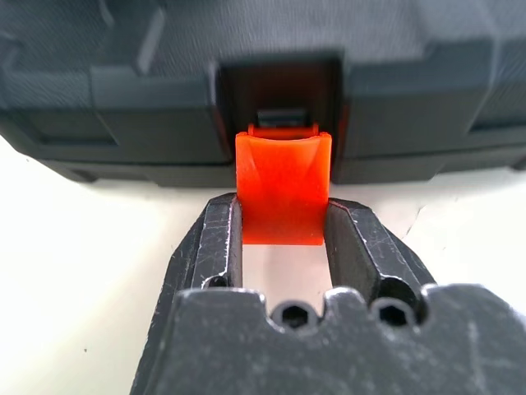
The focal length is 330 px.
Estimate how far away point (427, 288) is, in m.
0.059
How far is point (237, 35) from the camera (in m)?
0.095
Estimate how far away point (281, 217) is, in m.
0.102
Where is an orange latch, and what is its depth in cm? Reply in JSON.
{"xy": [282, 164], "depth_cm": 9.5}
